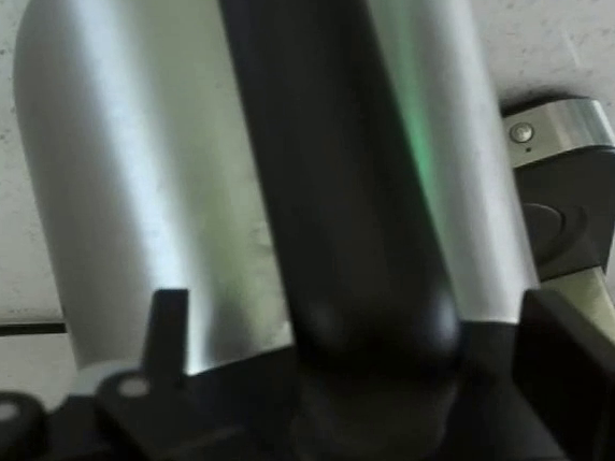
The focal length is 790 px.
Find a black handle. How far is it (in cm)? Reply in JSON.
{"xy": [361, 267], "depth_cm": 15.0}
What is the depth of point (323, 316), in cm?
14.9
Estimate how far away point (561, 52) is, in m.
0.331
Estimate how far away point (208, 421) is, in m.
0.109
